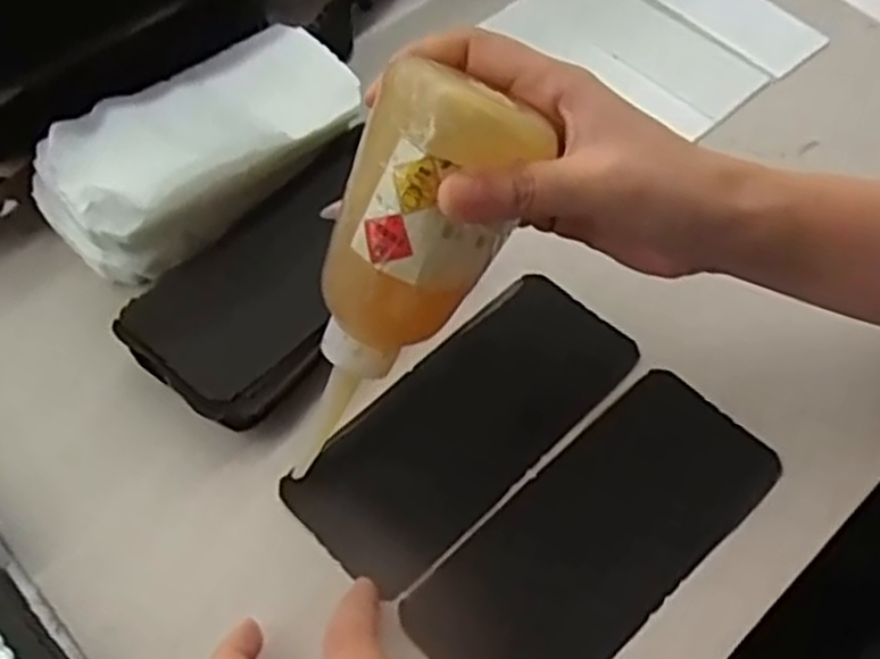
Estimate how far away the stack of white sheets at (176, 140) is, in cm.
43.4
